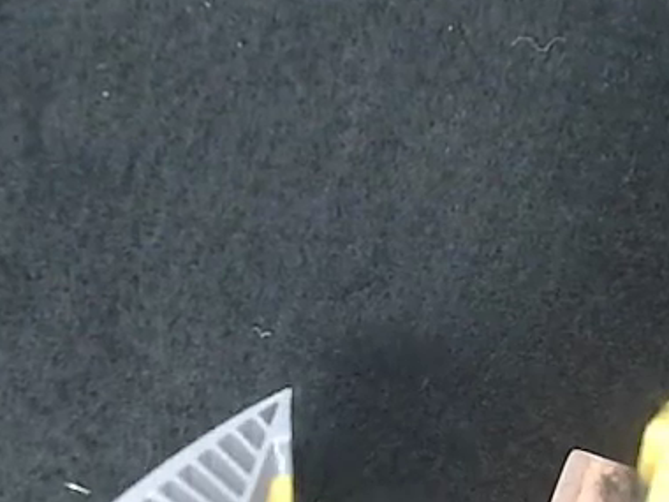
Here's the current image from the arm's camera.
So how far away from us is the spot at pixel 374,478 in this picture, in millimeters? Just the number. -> 148
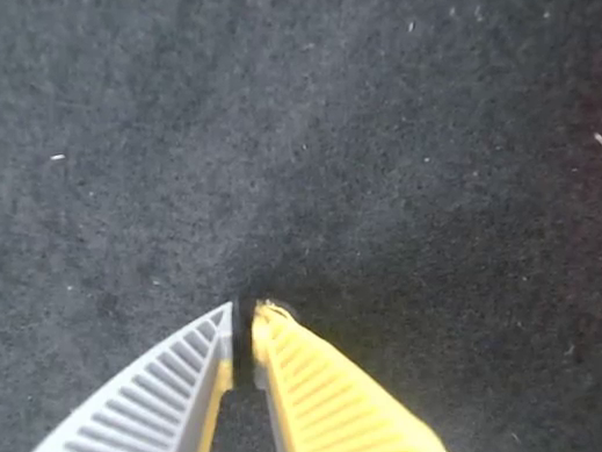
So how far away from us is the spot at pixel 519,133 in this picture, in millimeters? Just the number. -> 122
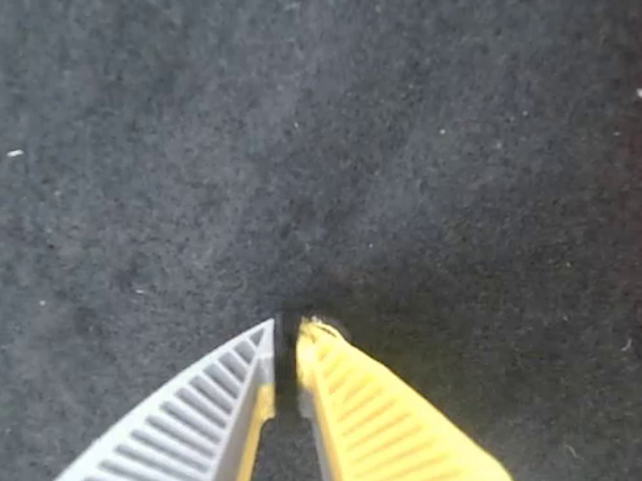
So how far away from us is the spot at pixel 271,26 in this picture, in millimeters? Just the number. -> 110
